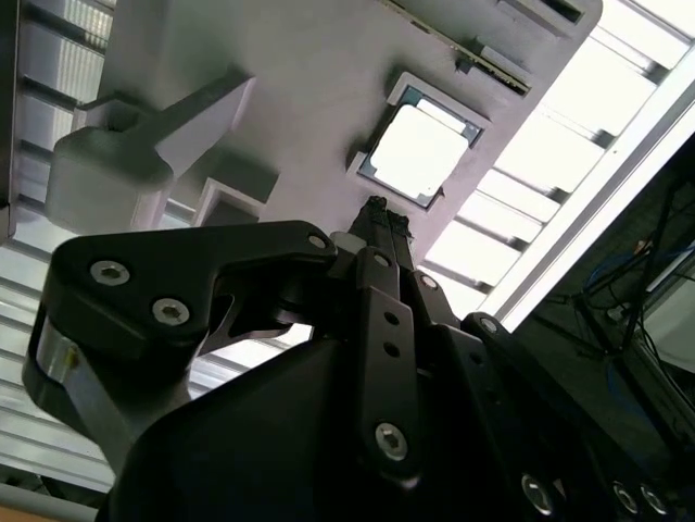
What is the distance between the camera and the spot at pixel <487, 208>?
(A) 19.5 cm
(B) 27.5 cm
B
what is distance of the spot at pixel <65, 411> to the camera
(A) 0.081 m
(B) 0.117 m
A
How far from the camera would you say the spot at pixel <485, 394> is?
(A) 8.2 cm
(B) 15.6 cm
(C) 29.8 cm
A
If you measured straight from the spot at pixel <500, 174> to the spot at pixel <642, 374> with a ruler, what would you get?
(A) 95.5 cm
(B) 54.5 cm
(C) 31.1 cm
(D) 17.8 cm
A
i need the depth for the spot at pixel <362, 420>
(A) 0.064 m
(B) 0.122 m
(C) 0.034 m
A
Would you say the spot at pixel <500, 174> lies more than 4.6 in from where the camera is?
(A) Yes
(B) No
A
